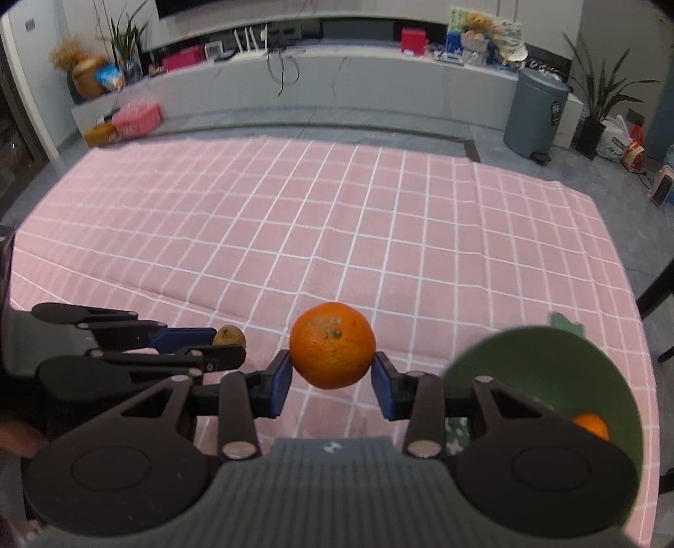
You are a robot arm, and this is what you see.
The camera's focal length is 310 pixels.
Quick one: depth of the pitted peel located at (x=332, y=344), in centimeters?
About 13 cm from the camera.
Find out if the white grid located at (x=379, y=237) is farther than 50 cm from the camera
no
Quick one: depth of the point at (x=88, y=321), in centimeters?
Roughly 16 cm.
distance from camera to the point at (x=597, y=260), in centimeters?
32 cm, roughly.
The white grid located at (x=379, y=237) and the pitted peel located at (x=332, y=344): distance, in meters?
They're about 0.25 m apart.
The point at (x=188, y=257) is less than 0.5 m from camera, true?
yes
